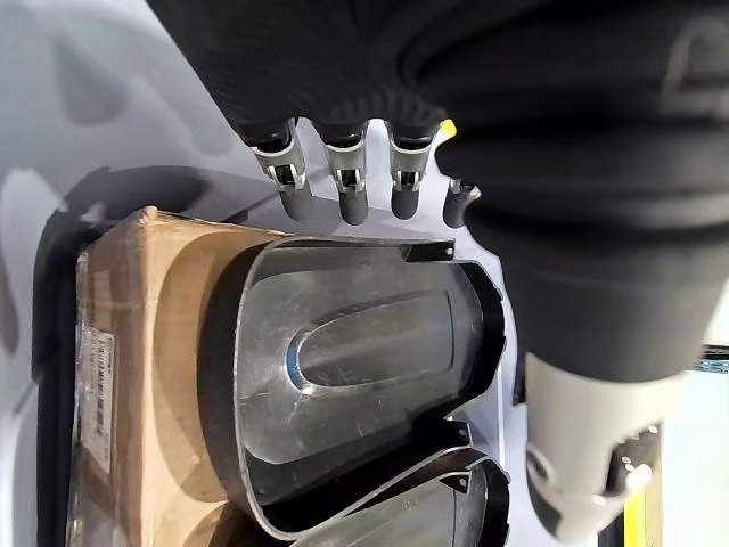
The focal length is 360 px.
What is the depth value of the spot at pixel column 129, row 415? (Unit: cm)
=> approximately 16.9 cm
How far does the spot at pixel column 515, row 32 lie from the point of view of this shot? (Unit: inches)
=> approximately 1.8 in
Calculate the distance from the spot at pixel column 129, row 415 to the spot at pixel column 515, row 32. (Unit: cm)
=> approximately 20.3 cm
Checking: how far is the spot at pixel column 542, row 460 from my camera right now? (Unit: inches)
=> approximately 2.9 in
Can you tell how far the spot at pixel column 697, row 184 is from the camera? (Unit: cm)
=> approximately 4.4 cm
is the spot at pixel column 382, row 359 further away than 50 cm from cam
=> no
